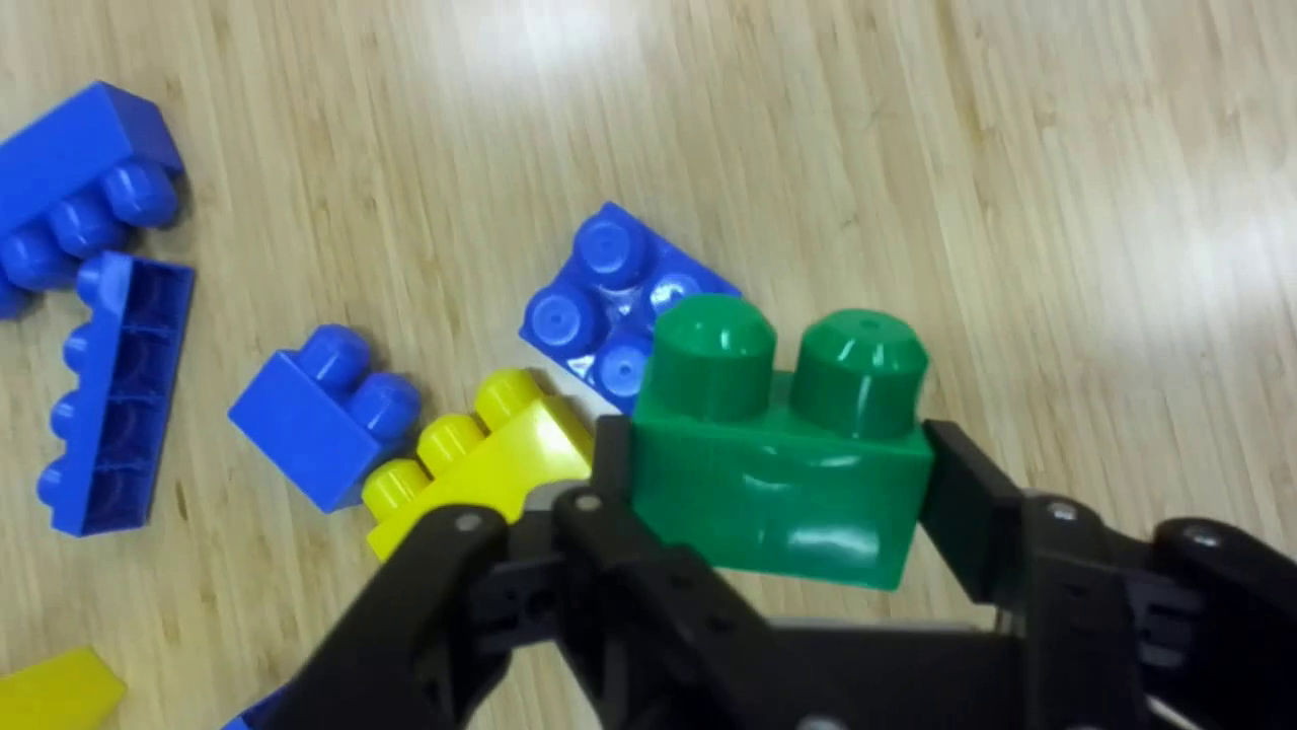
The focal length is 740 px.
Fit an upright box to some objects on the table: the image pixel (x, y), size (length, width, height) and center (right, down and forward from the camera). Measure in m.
1. blue toy block: [310, 411]; [0.065, 0.062, 0.032]; [-0.131, 0.020, 0.321] m
2. blue toy block: [111, 428]; [0.125, 0.036, 0.035]; [-0.242, 0.013, 0.339] m

